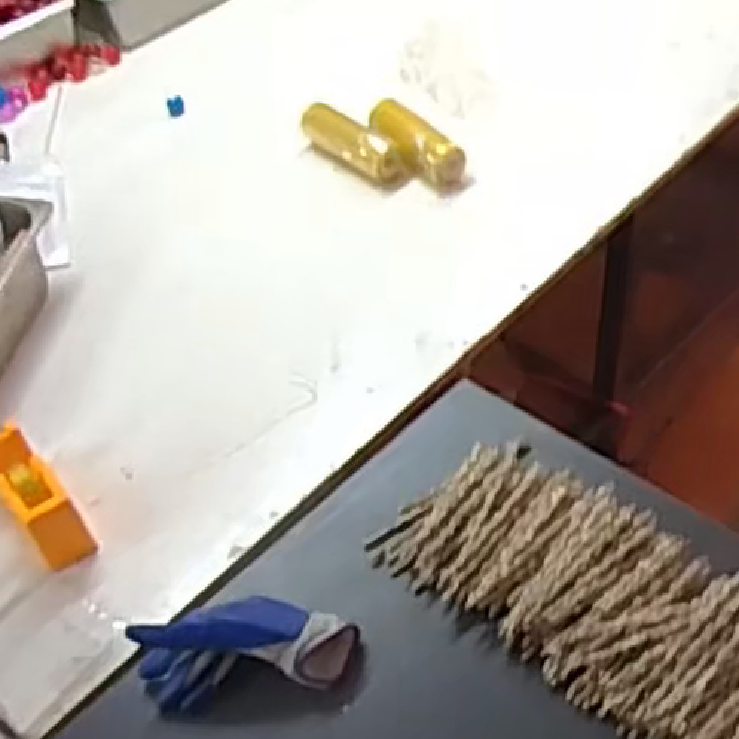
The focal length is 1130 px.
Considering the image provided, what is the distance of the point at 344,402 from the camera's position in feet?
3.939

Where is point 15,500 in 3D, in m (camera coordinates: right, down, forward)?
(-0.322, 0.124, 1.064)

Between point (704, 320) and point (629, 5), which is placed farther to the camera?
point (704, 320)

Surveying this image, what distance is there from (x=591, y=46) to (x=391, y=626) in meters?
0.997

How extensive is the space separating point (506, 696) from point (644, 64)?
100.9 centimetres

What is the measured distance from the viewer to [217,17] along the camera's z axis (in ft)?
5.744

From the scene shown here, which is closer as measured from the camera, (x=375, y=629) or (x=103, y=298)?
(x=375, y=629)

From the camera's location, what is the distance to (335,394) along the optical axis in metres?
1.208

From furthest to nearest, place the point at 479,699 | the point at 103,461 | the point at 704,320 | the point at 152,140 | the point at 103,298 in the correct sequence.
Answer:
the point at 704,320 > the point at 152,140 > the point at 103,298 > the point at 103,461 > the point at 479,699

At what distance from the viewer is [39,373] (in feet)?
4.149

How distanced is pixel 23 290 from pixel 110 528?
323 mm

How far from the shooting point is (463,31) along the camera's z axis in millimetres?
1683

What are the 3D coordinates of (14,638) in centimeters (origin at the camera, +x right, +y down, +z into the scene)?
(-31.6, 24.3, 101.7)

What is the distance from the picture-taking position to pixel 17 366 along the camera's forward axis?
126.1 cm

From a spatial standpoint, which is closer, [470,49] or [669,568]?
[669,568]

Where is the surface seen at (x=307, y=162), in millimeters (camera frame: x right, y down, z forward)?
(-73, -247, 1477)

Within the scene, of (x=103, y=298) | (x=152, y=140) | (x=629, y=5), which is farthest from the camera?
(x=629, y=5)

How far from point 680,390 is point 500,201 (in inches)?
33.27

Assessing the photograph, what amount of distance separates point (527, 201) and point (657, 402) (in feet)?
2.581

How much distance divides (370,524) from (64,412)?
1.204ft

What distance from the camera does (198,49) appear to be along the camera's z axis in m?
1.687

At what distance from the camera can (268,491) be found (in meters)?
1.124

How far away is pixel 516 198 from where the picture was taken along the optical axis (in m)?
1.403
